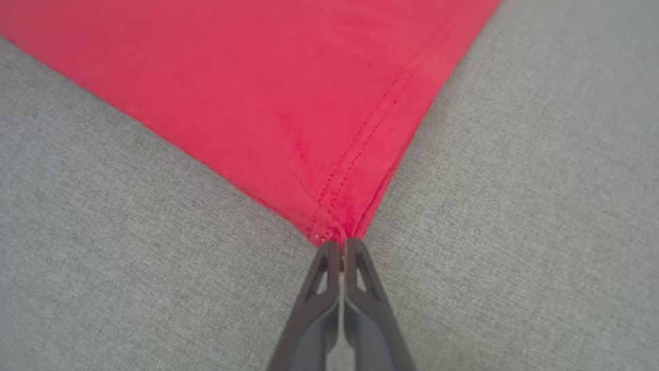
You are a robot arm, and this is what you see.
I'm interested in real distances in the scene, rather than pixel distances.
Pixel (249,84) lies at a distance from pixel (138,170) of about 6 cm.
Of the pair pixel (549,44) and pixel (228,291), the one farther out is pixel (549,44).
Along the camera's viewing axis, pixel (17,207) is 15 cm out.
